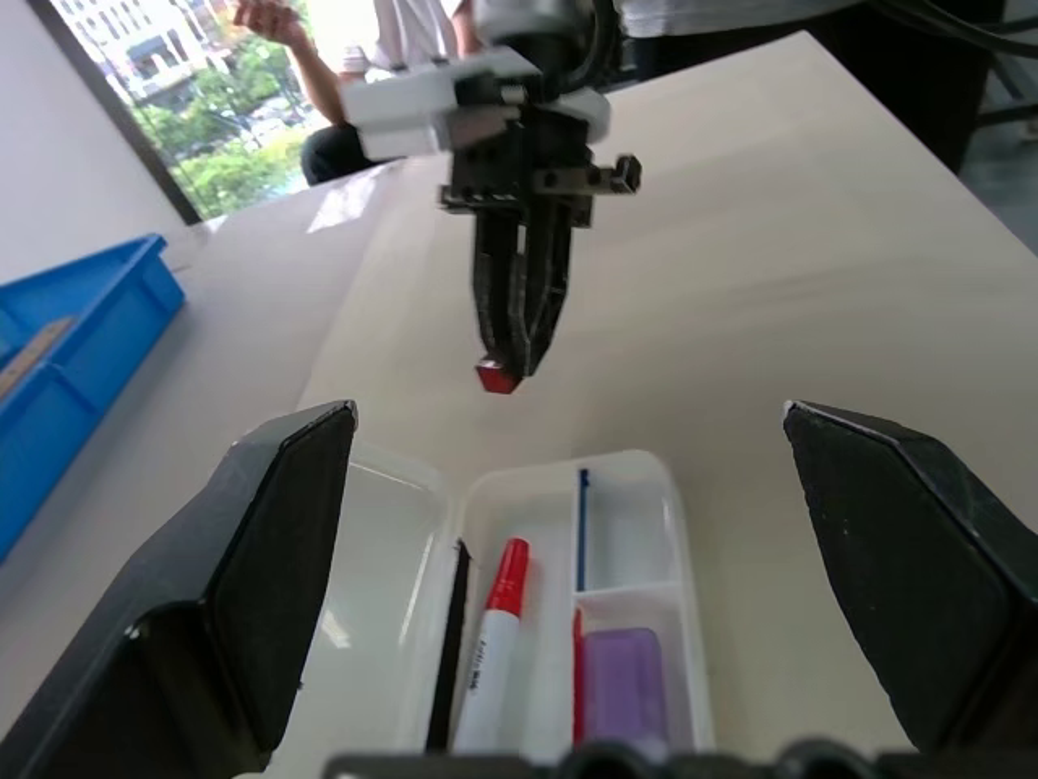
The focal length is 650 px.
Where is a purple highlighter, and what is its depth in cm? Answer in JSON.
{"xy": [625, 705], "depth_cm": 19.0}
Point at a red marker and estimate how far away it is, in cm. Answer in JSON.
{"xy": [492, 658], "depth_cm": 21.9}
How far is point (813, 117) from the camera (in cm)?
45.6
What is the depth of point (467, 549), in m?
0.26
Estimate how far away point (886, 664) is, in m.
0.08
